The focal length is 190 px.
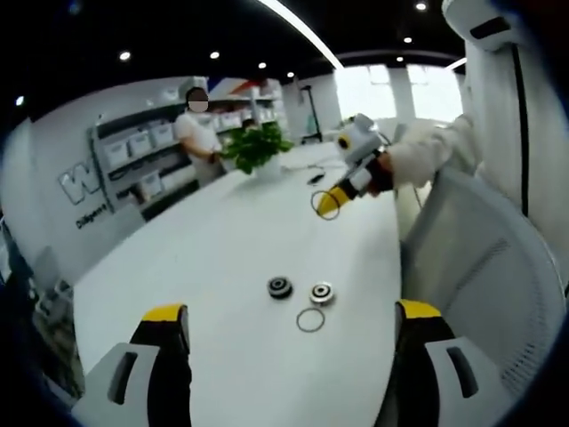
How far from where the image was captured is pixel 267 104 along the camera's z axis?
3.792 meters

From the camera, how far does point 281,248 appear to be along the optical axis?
44.1cm

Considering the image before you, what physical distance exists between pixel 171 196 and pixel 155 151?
2.888ft

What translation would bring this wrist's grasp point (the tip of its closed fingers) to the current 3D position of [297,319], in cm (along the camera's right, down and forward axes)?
(1.0, 9.9, 15.0)

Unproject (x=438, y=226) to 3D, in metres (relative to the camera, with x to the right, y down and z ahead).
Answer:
(0.266, 0.014, 0.259)

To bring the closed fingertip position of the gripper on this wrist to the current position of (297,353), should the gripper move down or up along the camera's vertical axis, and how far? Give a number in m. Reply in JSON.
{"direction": "down", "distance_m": 0.128}

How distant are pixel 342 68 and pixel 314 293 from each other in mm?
5686

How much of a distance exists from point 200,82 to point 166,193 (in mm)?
1804

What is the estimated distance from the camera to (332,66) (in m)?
3.911

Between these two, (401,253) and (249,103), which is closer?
(401,253)

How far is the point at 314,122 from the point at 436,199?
206.0cm

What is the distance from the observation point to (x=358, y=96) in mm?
4082

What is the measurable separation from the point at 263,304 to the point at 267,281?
0.185 feet

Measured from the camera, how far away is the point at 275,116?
4089mm

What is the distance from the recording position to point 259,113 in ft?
11.780

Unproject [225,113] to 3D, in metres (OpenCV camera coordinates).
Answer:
(-1.064, -1.771, 2.710)

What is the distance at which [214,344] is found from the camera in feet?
0.784

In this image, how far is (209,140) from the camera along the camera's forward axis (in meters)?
1.532

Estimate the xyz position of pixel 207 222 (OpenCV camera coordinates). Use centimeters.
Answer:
(-30.6, 1.5, 67.1)

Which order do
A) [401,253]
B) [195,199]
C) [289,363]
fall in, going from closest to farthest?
1. [289,363]
2. [401,253]
3. [195,199]

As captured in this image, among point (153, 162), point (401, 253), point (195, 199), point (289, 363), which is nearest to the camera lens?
point (289, 363)

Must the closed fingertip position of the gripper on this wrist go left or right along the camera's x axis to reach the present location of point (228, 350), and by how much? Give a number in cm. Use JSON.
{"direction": "left", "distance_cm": 9.6}

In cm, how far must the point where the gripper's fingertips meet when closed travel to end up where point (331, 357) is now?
16.0

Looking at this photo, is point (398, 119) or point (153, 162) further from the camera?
point (398, 119)

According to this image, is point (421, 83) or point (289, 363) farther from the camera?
point (421, 83)

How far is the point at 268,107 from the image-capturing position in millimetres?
3860

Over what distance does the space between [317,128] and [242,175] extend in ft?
4.284
